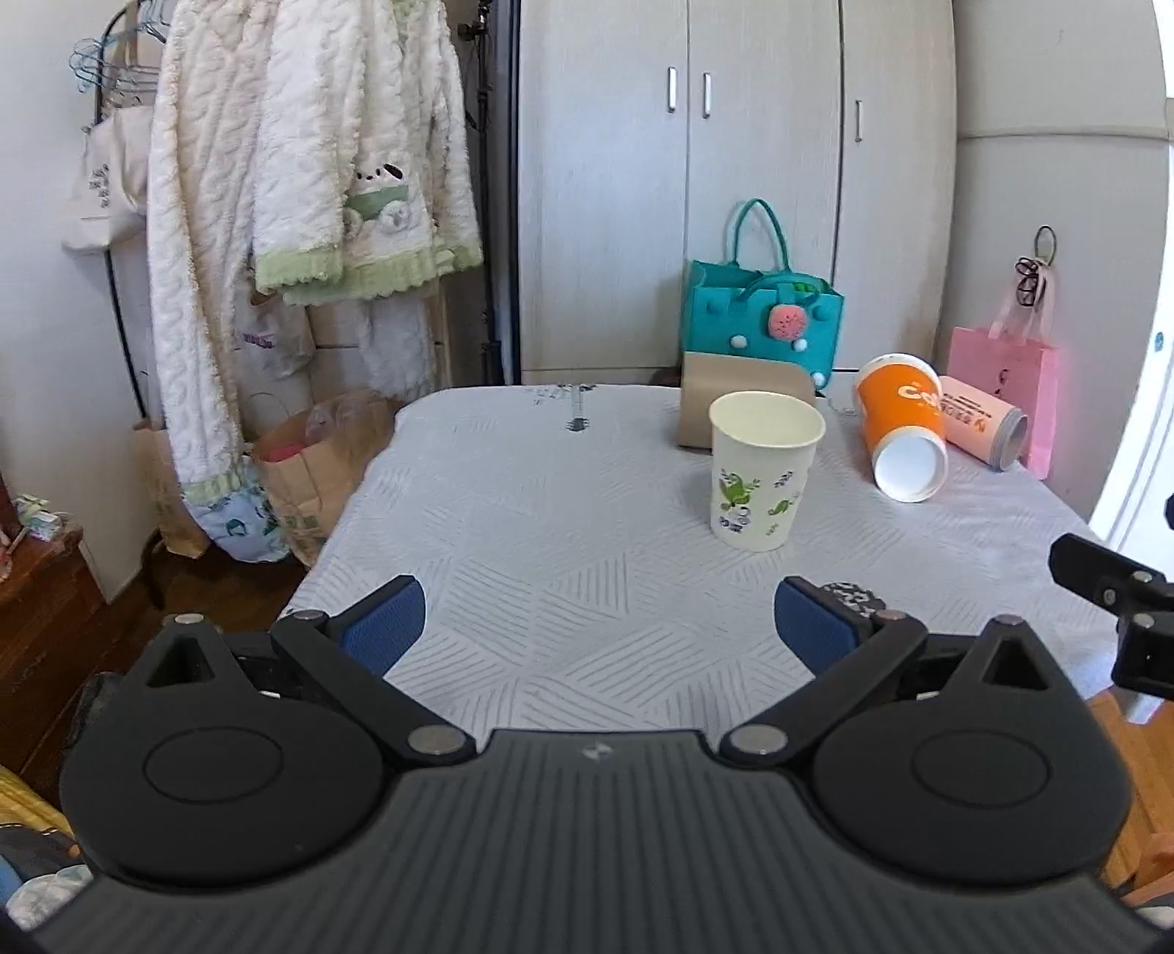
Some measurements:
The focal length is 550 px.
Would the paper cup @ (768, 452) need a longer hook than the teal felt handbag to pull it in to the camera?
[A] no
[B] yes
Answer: A
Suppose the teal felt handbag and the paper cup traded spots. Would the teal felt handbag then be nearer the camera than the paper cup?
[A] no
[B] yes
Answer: B
